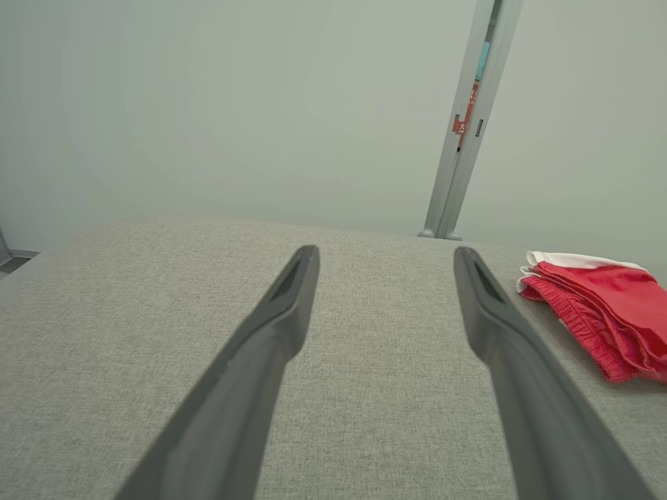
Is it the case that point (353, 68) is closer to the camera than point (469, 198)?
Answer: yes
Distance of point (223, 80) relative to point (469, 198) in mm? Roughly is fine.
Answer: That's roughly 555 mm.
What's the depth of point (167, 170) in this frame in mm? Roughly is fine.
Answer: The camera is 742 mm from point (167, 170).
Is point (23, 151) farther from the camera than point (314, 446), or is it the other way around?
Answer: point (23, 151)
